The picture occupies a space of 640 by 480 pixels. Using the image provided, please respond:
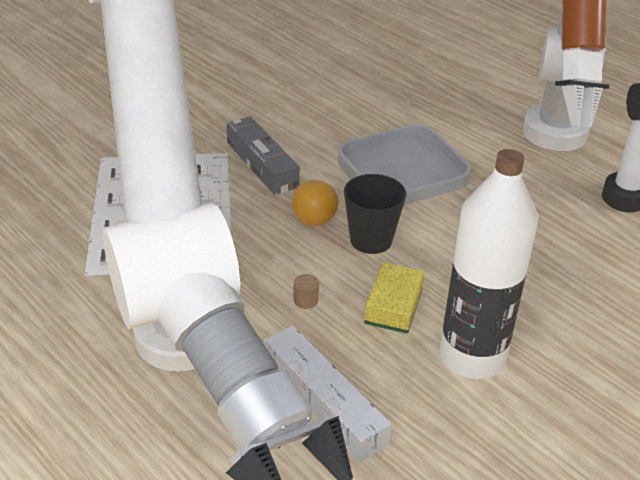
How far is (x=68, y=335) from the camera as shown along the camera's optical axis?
1.20 meters

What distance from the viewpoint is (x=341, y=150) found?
1.51 m

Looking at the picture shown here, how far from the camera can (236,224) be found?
54.70 inches

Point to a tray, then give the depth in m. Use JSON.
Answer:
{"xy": [407, 161], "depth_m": 1.529}

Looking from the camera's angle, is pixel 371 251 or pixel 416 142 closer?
pixel 371 251

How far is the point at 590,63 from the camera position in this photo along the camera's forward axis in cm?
121.1

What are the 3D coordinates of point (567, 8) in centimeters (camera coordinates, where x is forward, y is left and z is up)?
(120.5, -32.8, 30.7)

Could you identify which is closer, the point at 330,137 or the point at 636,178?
the point at 636,178

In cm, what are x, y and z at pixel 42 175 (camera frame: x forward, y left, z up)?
(147.5, 45.0, 10.5)

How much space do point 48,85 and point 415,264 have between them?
812 millimetres

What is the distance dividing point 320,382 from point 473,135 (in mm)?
677

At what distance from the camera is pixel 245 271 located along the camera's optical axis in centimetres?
130.6

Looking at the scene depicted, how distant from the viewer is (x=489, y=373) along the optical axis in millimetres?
1155

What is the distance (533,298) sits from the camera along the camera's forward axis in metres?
1.28

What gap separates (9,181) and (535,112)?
89.9 cm

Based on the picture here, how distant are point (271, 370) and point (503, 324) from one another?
1.410ft

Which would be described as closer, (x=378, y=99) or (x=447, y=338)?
(x=447, y=338)

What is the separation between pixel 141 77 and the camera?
0.83 metres
